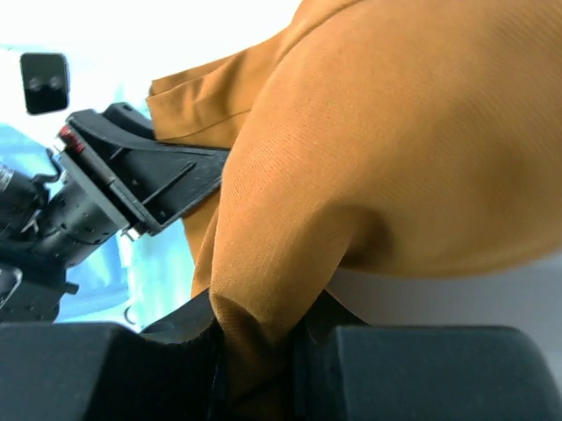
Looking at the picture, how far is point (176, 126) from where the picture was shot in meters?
0.24

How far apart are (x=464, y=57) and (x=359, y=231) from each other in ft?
0.16

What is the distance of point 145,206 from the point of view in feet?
0.82

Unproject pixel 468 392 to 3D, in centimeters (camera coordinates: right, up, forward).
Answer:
(1.6, -1.5, 2.9)

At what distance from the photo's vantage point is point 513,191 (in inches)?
3.66

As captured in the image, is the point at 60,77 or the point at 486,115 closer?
the point at 486,115

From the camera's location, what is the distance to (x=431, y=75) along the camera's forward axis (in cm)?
8.1

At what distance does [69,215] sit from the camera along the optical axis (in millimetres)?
276

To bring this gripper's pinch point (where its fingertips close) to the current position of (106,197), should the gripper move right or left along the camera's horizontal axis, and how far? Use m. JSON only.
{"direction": "left", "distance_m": 0.122}

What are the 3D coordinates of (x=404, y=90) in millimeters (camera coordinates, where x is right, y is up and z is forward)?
(29, 29, 82)

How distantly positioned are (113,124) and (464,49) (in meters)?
0.24

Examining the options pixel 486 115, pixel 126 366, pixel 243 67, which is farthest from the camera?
pixel 243 67

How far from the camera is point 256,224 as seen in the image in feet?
0.27

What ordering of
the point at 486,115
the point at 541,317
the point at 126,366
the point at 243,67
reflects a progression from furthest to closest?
the point at 243,67
the point at 541,317
the point at 486,115
the point at 126,366

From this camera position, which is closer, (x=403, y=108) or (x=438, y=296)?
(x=403, y=108)

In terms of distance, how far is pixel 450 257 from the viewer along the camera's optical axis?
11.3 centimetres

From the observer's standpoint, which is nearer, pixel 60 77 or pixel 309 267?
pixel 309 267

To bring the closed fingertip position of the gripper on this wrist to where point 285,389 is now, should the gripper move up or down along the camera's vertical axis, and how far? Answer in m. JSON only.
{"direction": "down", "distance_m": 0.028}

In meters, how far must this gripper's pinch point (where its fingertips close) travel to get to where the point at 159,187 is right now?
0.14

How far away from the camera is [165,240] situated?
39.7 cm

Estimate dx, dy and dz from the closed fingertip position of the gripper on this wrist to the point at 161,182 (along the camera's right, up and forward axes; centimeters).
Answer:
(-8.2, 4.1, 9.9)

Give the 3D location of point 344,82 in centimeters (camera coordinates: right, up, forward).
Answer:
(1.6, 3.3, 8.7)

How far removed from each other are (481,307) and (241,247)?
12.3cm

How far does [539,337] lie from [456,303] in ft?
0.11

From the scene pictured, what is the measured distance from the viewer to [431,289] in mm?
167

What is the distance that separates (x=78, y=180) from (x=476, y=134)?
255 mm
